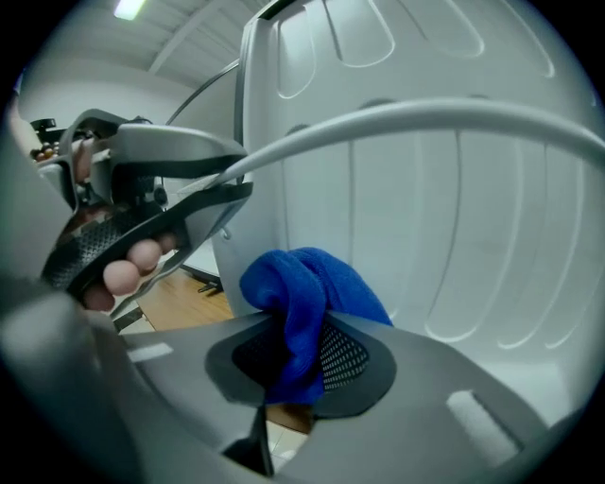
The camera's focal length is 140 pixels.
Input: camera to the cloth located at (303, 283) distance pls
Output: 86 millimetres
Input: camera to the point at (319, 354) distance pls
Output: 90 millimetres
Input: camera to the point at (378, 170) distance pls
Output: 74 millimetres
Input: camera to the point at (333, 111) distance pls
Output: 74 millimetres
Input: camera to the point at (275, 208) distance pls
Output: 122 millimetres
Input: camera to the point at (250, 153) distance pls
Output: 104 millimetres
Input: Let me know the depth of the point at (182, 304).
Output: 254 millimetres
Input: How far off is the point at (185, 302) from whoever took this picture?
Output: 260 millimetres
